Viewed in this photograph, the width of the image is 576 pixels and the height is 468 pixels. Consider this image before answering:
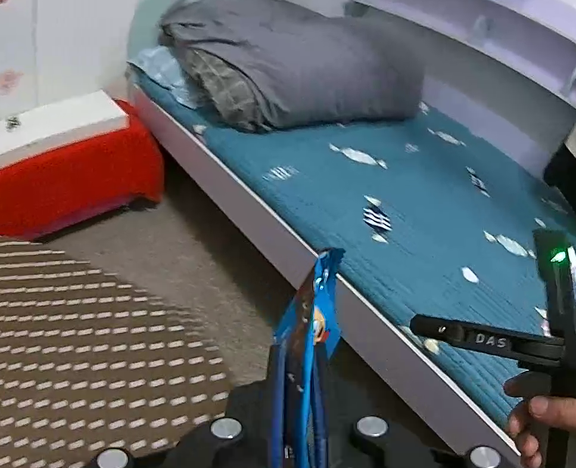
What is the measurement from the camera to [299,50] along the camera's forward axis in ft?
3.25

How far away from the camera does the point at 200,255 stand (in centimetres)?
121.2

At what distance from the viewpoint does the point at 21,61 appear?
925 millimetres

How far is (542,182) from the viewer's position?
129.9cm

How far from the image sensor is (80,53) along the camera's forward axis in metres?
1.07

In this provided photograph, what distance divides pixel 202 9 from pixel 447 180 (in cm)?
102.6

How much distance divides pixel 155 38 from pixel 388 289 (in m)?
1.24

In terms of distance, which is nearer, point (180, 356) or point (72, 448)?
point (72, 448)

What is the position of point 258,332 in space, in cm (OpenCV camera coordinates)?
(-8.7, 28.3, 103.2)

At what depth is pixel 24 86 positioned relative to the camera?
98.7 centimetres

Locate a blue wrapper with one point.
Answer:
[304,390]

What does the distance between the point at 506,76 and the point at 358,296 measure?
4.231ft

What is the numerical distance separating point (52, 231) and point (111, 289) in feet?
3.60

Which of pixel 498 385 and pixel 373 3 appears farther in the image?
pixel 373 3

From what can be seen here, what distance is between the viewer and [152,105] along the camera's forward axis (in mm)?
1168

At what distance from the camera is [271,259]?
0.87 meters

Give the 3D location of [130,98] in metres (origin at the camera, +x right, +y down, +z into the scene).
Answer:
(-0.628, -0.555, 1.309)

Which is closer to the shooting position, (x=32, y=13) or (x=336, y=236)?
(x=336, y=236)
